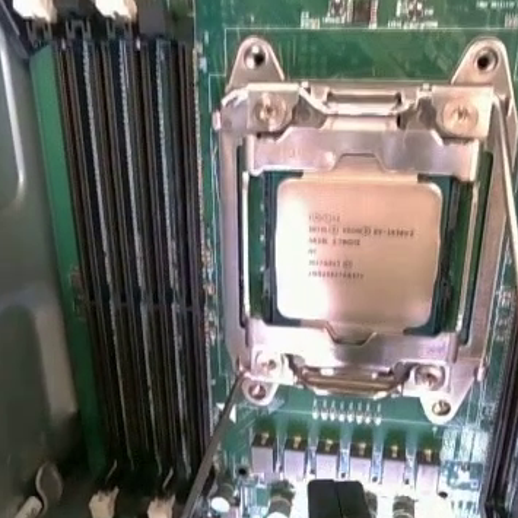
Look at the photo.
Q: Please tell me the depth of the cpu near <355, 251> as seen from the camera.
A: 15.3 cm
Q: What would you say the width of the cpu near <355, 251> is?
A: 4.4 cm
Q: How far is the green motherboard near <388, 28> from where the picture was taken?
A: 13.9 cm
